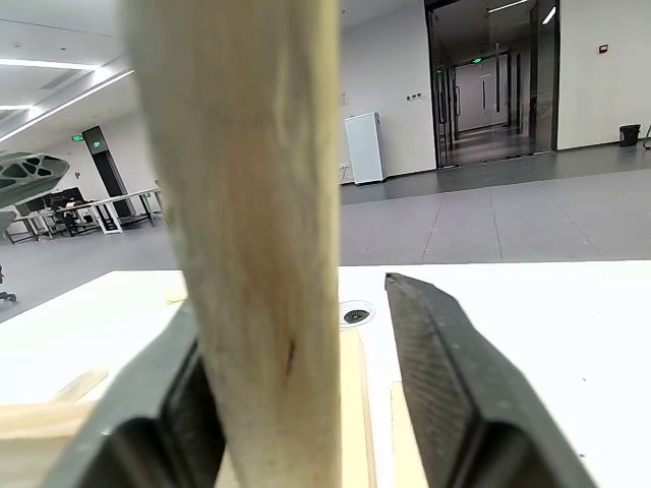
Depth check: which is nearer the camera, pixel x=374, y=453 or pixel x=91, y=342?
pixel x=374, y=453
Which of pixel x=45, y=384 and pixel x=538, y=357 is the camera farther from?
pixel x=45, y=384
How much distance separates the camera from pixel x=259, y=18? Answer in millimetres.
39
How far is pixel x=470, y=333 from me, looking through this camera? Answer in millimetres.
62
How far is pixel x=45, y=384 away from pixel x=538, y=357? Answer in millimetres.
531
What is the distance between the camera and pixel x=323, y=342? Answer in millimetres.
58
